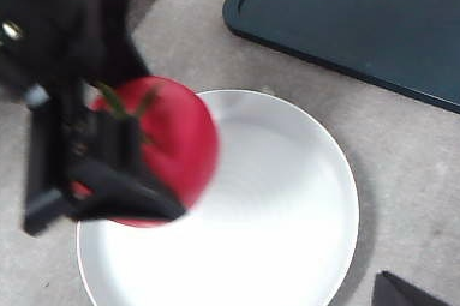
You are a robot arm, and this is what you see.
hand lateral shift for the plate located at 260,282: Right by 0.05 meters
forward reach from the jaw tips to the plate located at 260,282: 0.18 meters
